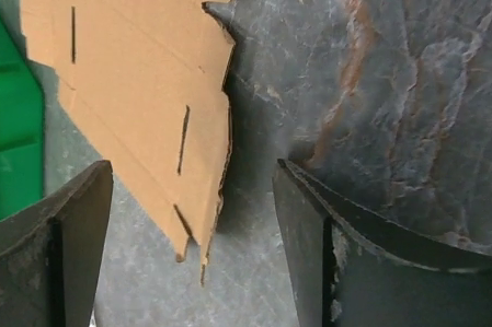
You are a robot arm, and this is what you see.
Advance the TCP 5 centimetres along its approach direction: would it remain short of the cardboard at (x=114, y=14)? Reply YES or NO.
YES

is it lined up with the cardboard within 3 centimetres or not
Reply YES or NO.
NO

